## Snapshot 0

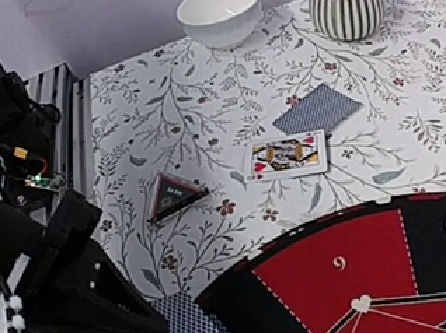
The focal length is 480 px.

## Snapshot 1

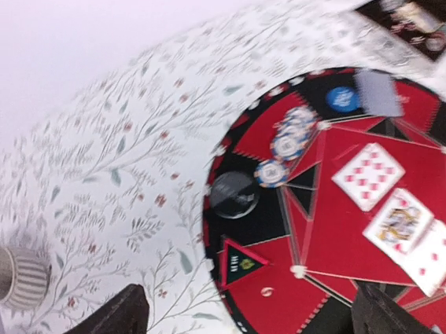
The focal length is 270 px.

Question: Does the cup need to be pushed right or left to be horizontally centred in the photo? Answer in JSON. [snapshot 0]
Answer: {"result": "left"}

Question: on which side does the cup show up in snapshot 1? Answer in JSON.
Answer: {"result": "left"}

